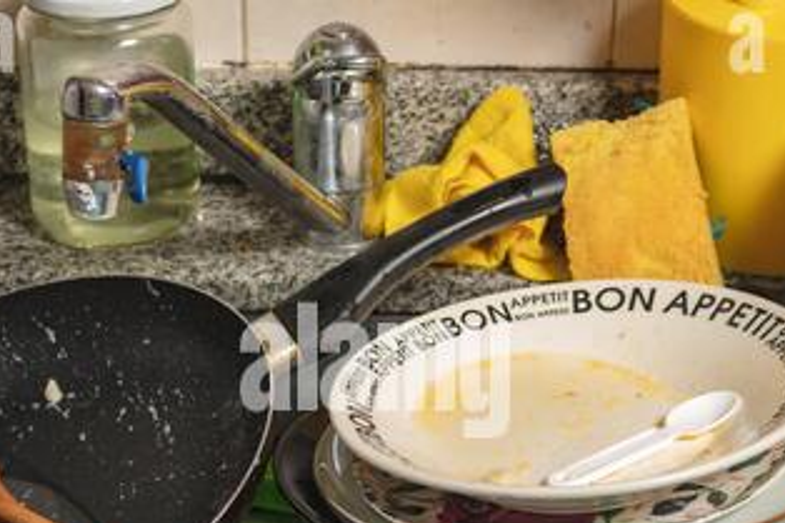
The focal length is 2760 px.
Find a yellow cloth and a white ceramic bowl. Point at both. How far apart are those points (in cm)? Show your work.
Yellow cloth: at (471, 173), depth ≈ 144.8 cm
White ceramic bowl: at (583, 386), depth ≈ 132.1 cm
Offset in the image plane ≈ 12.2 cm
Depth offset = 144.8 - 132.1 = 12.7 cm
Straight-line distance = √(offset in the image plane² + depth offset²) = √(12.2² + 12.7²) = 17.6 cm
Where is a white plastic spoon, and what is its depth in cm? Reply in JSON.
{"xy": [653, 439], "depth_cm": 125.6}
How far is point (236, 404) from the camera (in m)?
1.345
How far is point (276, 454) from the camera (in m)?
1.300
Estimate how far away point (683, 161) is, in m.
1.398
